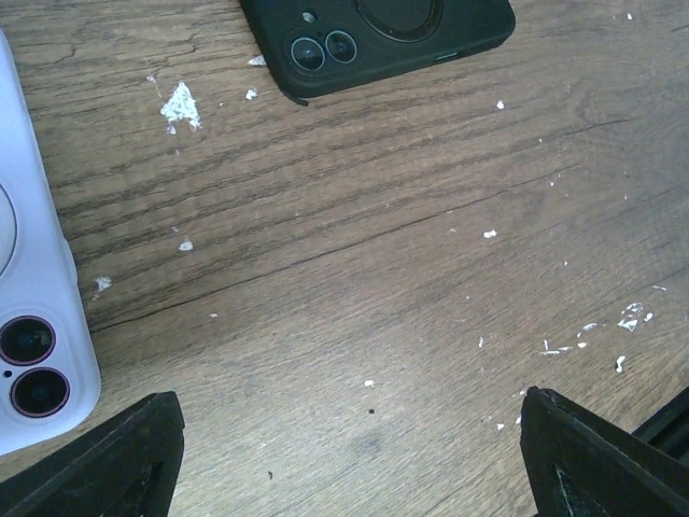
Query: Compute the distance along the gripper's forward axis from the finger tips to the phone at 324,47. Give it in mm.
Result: 142 millimetres.
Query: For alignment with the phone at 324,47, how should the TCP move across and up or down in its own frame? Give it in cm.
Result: 1.2 centimetres left and 8.0 centimetres up.
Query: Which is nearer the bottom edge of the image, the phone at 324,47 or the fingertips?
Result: The fingertips.
